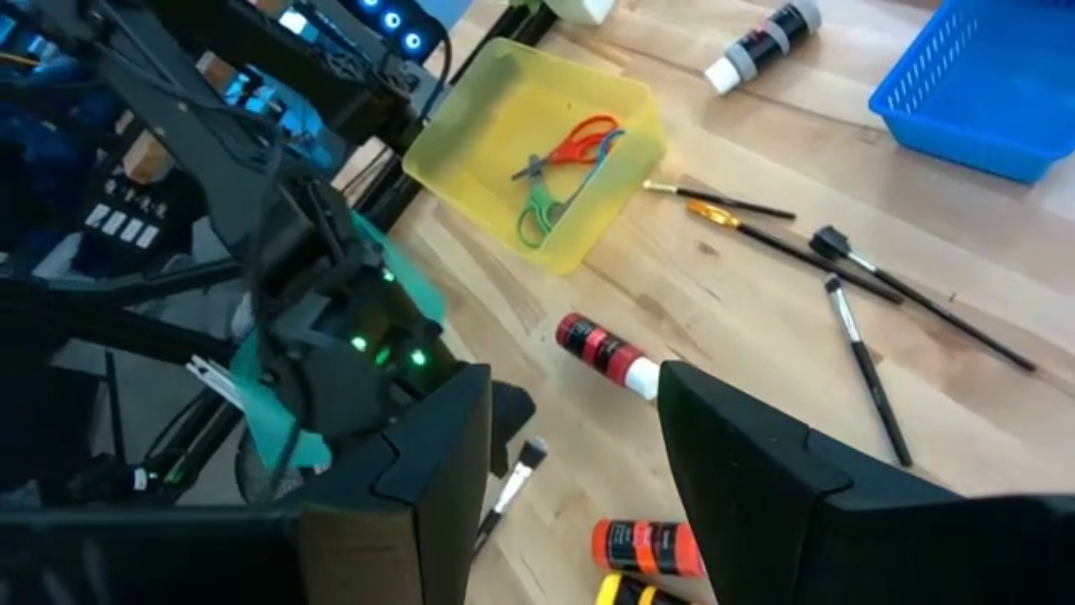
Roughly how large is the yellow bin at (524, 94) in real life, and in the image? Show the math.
True size ≈ 19.7 cm
Opposite edges: (483, 226), (595, 70)
Apparent size = √((595 - 483)² + (226 - 70)²) = 192 px
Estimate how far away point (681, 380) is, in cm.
10.2
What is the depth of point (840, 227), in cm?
40.7
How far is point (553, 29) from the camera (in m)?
0.679
